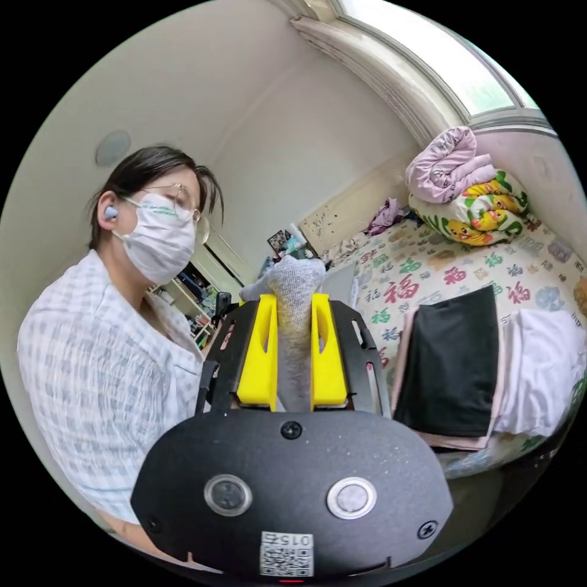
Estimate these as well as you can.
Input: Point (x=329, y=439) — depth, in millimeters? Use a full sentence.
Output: Measured from the camera, point (x=329, y=439) is 43 millimeters away.
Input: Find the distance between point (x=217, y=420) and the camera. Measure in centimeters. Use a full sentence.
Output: Relative to the camera, point (x=217, y=420) sits at a depth of 4.7 centimeters.
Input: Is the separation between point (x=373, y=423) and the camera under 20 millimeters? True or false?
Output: false
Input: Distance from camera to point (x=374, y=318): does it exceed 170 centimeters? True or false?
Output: false
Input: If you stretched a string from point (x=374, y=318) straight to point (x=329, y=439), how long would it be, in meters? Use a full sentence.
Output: Measured point to point, point (x=374, y=318) and point (x=329, y=439) are 1.196 meters apart.
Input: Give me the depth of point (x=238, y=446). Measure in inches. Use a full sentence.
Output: From the viewpoint of this photo, point (x=238, y=446) is 1.6 inches away.
